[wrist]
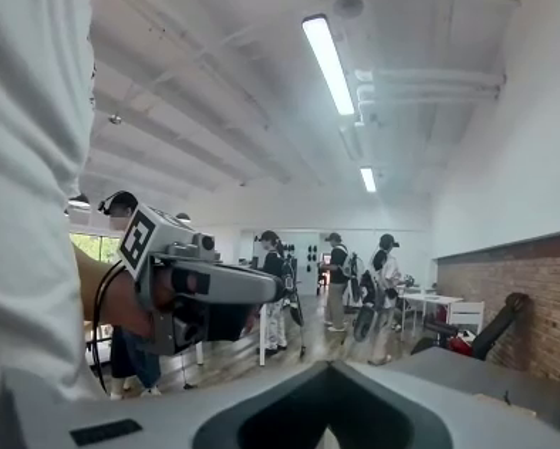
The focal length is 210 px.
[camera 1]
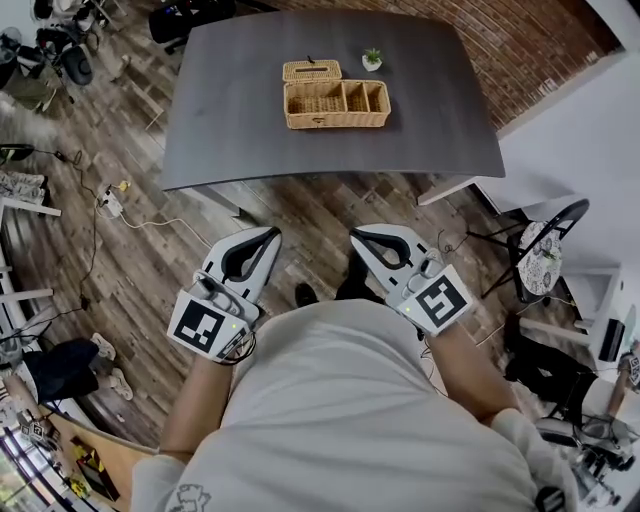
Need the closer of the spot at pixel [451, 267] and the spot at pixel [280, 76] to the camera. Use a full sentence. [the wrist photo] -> Of the spot at pixel [451, 267] and the spot at pixel [280, 76], the one in front from the camera's view is the spot at pixel [280, 76].
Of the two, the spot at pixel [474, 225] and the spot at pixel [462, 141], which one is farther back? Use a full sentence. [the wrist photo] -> Of the two, the spot at pixel [474, 225] and the spot at pixel [462, 141], the farther is the spot at pixel [462, 141].
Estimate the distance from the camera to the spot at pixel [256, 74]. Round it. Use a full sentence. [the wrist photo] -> The camera sees the spot at pixel [256, 74] at a depth of 2.6 m.
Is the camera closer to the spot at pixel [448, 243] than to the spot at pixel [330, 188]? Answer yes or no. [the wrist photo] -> Yes
